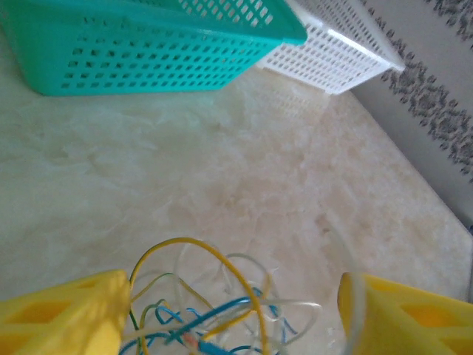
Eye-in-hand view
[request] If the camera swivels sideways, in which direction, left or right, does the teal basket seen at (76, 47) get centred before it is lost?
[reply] left
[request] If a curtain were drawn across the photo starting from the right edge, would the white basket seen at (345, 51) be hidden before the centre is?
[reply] yes
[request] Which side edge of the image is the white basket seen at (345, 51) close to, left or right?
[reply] right
